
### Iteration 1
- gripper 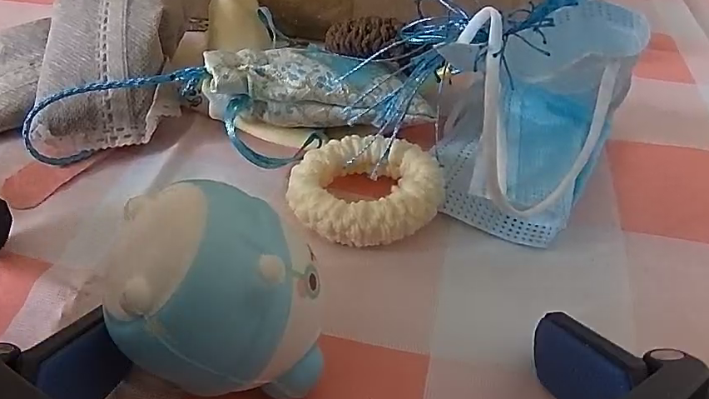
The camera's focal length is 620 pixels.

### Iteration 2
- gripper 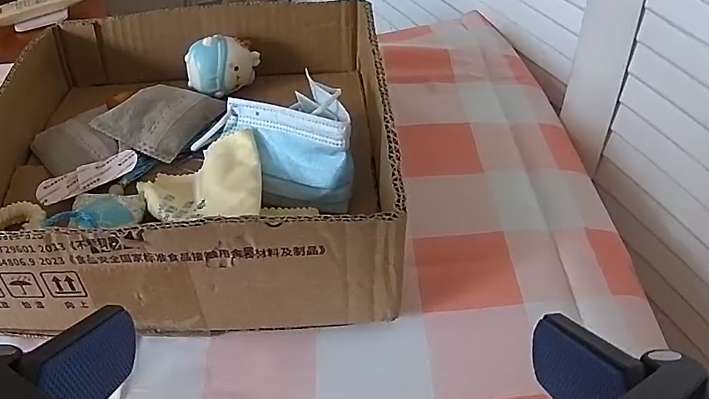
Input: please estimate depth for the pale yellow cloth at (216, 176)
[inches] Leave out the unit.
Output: 13.5
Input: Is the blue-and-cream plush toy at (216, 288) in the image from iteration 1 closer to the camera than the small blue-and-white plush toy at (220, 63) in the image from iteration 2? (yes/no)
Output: Yes
